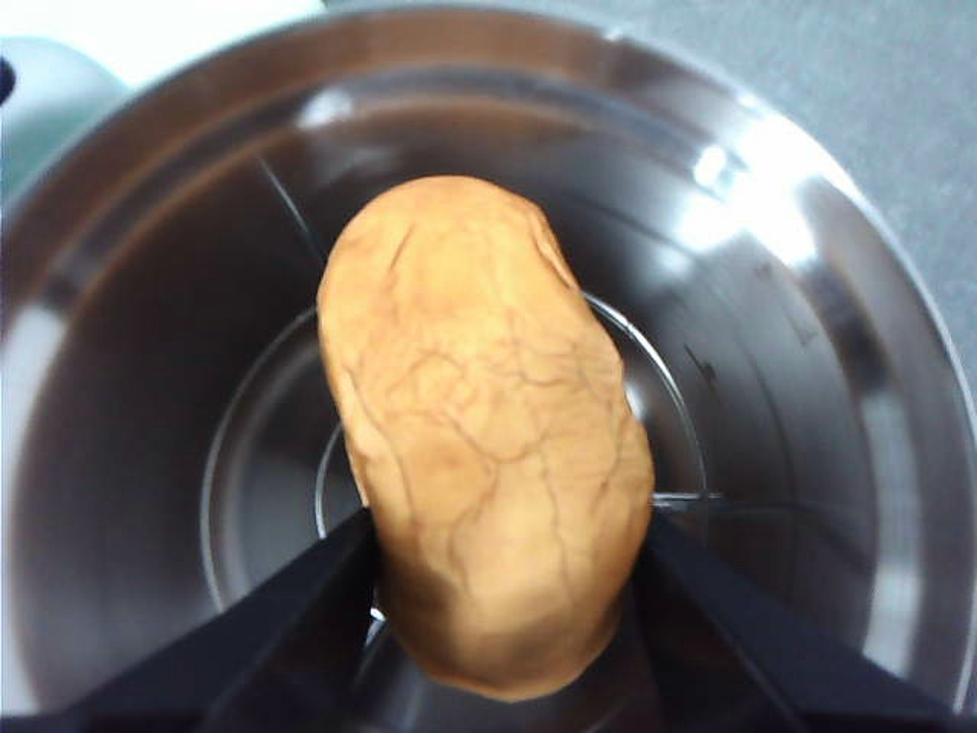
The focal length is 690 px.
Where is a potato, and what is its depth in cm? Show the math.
Location: (496, 443)
Endpoints: (432, 177), (553, 690)
Apparent size = √((553 − 432)² + (690 − 177)²) = 527 px
True size ≈ 8.5 cm
Depth = focal length × true size / apparent size = 690 × 8.5 / 527 = 11.1 cm
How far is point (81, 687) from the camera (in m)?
0.119
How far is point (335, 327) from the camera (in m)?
0.110
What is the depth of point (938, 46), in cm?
29.6
